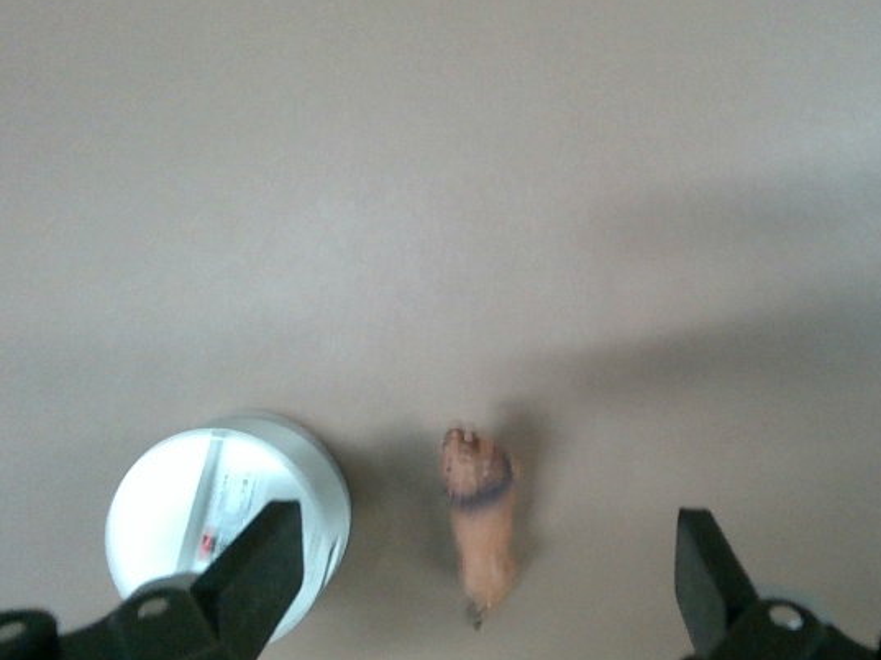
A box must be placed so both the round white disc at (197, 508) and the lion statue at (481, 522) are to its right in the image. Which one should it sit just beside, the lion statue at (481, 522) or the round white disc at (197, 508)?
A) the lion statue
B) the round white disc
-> B
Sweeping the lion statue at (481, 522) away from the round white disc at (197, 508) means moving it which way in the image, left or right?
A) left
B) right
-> B
